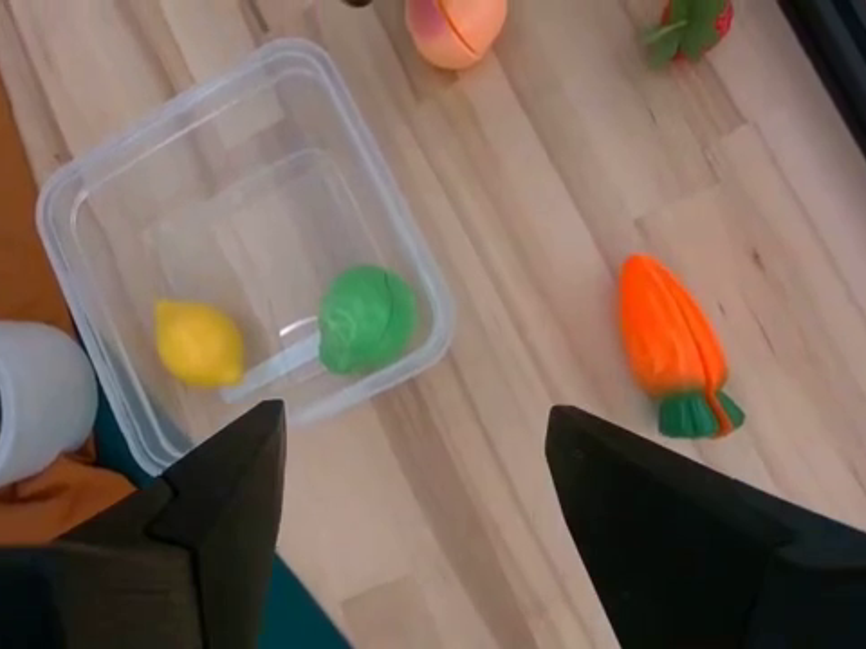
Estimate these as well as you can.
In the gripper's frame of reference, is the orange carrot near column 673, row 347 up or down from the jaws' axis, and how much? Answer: down 4.7 cm
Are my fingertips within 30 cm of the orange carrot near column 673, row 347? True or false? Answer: true
